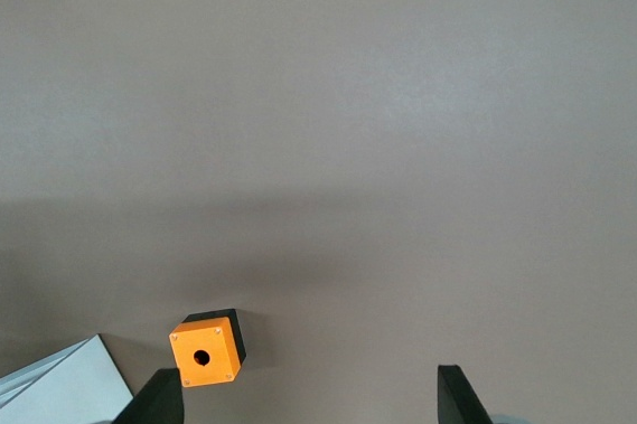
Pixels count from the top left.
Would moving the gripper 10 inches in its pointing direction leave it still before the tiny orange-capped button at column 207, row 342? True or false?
true
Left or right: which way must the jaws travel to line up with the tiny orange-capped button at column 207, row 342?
left
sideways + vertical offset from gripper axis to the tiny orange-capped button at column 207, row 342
left by 6.1 inches, down by 5.8 inches
